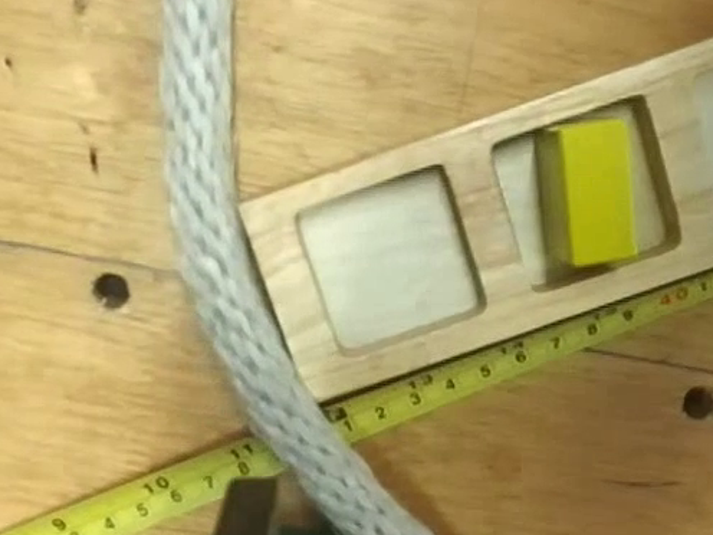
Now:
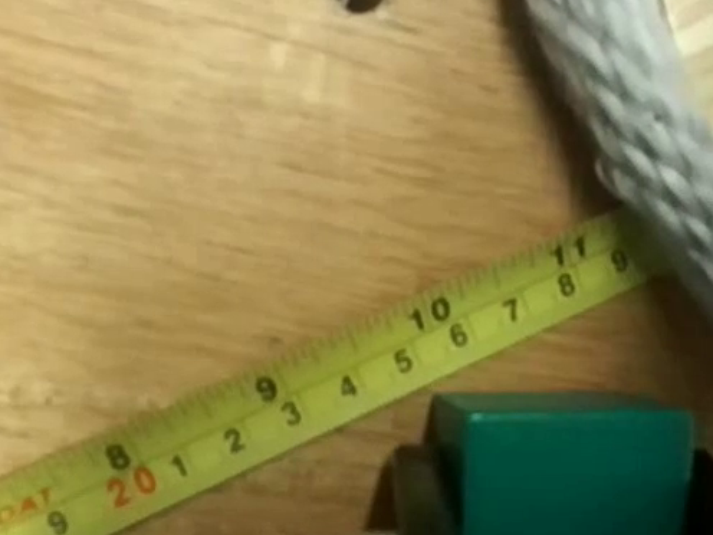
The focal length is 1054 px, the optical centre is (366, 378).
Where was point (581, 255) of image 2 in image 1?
[250, 452]
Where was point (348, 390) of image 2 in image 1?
[109, 525]
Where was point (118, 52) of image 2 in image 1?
out of view
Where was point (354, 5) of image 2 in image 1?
[107, 305]
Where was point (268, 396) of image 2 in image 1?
[61, 528]
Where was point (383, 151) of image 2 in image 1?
[126, 389]
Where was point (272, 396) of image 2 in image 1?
[63, 528]
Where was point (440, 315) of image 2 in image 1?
[163, 485]
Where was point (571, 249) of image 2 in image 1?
[242, 450]
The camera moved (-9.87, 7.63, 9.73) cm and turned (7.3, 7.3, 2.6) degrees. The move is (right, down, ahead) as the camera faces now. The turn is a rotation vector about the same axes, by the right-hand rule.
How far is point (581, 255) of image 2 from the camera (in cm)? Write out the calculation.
Match in image 1: (250, 452)
Lens distortion: small
With the camera's turn undone = (250, 452) rotated by (-7.3, -7.3, -2.6) degrees = (115, 601)
Parallax in x = 115 − 581 = -466 px
Pixels from centre = 115 − 366 = -251 px
Depth = (focal length × move right − pixels from centre × move ahead) ÷ parallax = (1054 × (-9.87) − (-251) × 9.73) ÷ (-466) = (-10402.98 − (-2442.23)) ÷ (-466) = -7960.75 ÷ (-466) = 17.1 cm
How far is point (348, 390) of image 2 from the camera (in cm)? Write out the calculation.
Match in image 1: (109, 525)
Lens distortion: small
With the camera's turn undone = (109, 525) rotated by (-7.3, -7.3, -2.6) degrees = (-38, 690)
Parallax in x = -38 − 348 = -386 px
Pixels from centre = -38 − 366 = -404 px
Depth = (focal length × move right − pixels from centre × move ahead) ÷ parallax = (1054 × (-9.87) − (-404) × 9.73) ÷ (-386) = (-10402.98 − (-3930.92)) ÷ (-386) = -6472.06 ÷ (-386) = 16.8 cm
